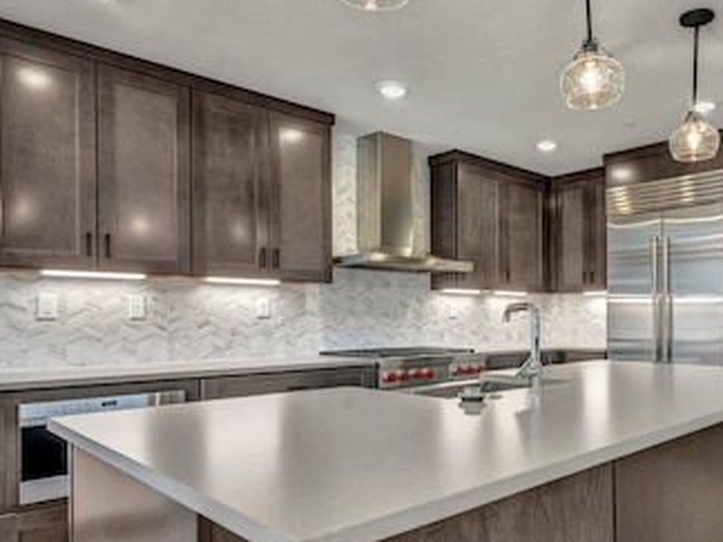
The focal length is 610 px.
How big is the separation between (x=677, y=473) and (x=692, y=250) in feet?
8.28

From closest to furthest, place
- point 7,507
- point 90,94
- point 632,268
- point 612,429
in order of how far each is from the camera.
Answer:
point 612,429, point 7,507, point 90,94, point 632,268

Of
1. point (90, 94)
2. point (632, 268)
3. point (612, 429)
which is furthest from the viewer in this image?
point (632, 268)

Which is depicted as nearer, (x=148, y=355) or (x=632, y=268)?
(x=148, y=355)

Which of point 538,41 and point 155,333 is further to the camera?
point 155,333

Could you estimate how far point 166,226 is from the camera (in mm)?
3413

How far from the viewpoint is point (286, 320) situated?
13.7ft

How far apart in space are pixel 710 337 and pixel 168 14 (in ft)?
11.9

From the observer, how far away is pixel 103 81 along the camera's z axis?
10.8 feet

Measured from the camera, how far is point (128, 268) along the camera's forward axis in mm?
3298

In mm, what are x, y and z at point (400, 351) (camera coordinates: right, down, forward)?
(307, 587, 4414)

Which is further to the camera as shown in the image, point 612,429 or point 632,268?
point 632,268

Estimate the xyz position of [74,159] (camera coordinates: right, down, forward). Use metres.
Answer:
(-1.25, -0.48, 3.18)

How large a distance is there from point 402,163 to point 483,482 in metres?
3.78

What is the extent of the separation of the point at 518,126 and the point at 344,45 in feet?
5.08

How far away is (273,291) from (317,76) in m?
1.37

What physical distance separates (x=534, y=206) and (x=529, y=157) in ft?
2.09

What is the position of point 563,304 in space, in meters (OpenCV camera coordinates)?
(1.99, 0.33, 5.76)

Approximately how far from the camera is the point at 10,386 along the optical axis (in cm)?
269

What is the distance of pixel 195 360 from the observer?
3.76 meters

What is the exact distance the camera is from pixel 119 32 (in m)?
3.10

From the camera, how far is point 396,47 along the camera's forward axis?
3043 millimetres

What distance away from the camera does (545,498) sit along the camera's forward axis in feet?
4.81
